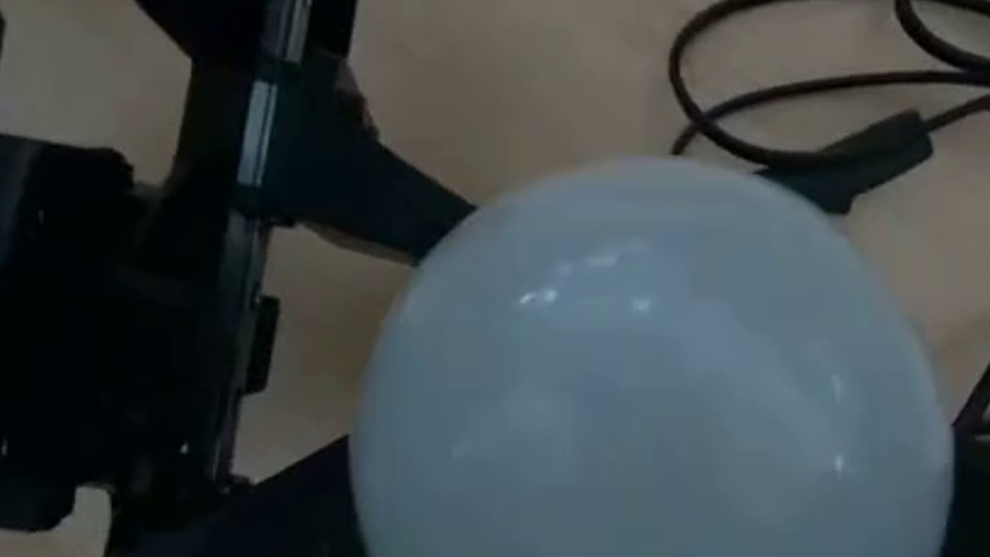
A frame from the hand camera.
The bulb lies roughly 1.4 inches from the fingertips.
